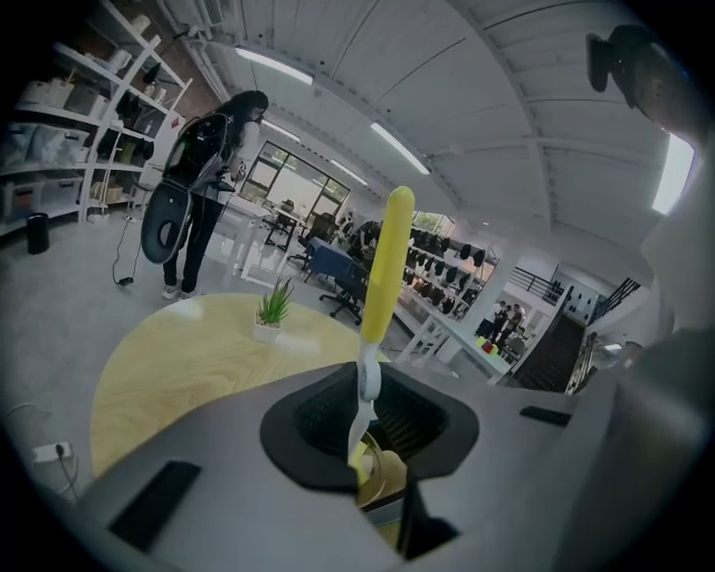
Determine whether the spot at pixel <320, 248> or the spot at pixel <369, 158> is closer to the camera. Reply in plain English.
It's the spot at pixel <320, 248>.
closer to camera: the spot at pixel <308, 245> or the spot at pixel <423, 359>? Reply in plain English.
I'd say the spot at pixel <423, 359>.
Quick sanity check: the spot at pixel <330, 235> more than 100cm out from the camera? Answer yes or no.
Yes
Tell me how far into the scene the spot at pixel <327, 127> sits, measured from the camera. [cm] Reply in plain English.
About 294cm from the camera.
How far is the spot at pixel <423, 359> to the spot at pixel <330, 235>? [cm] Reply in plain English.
Around 284cm, point to point.
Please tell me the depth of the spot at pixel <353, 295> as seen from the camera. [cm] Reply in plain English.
About 209cm.
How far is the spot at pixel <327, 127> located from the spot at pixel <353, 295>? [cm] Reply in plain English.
Best guess: 376cm.
